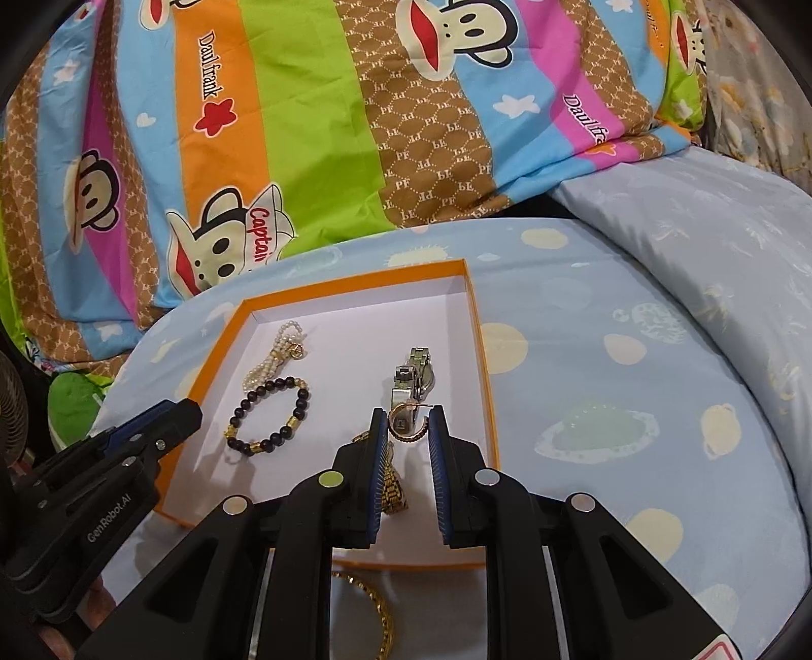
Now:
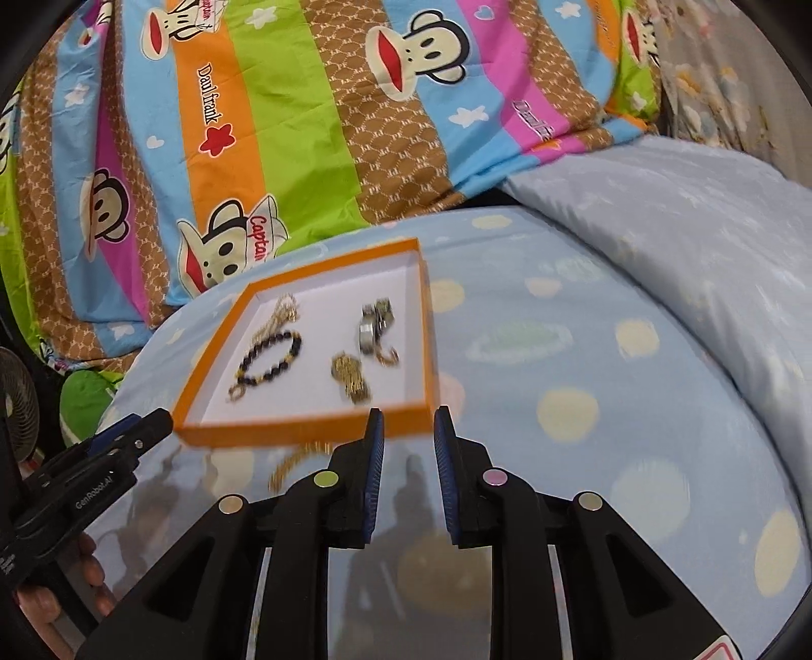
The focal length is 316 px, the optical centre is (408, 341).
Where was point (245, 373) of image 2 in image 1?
[237, 432]
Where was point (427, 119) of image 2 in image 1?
[467, 104]
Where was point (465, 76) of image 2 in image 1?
[510, 59]
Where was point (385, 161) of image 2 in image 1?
[415, 150]
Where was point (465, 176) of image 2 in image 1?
[511, 177]
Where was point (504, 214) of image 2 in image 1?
[557, 228]
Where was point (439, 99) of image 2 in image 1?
[481, 82]
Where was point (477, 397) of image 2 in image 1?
hidden
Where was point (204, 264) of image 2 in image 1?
[196, 264]
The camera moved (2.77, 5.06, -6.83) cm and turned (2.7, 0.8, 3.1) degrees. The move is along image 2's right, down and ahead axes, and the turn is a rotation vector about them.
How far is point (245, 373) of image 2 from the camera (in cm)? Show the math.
Match in image 1: (237, 432)
Lens distortion: too large to triangulate
Depth by eye ~ 26.2 cm
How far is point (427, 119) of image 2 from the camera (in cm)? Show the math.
Match in image 1: (467, 104)
Lens distortion: too large to triangulate
Depth by eye ~ 41.8 cm
